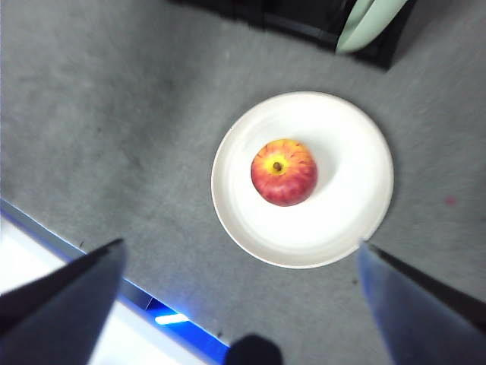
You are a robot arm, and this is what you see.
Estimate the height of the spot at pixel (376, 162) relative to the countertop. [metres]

0.016 m.

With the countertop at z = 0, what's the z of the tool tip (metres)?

0.274 m.

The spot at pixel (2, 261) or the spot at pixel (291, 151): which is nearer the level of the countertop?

The spot at pixel (2, 261).

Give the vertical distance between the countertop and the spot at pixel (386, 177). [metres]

0.022 m.

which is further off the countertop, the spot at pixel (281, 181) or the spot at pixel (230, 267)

The spot at pixel (281, 181).

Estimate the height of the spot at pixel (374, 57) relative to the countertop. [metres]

0.019 m.

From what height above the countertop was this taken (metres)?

0.406 m.

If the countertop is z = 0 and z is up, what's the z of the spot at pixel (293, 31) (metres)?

0.017 m.

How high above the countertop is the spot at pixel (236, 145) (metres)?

0.017 m.

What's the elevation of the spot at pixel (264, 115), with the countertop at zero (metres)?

0.018 m.

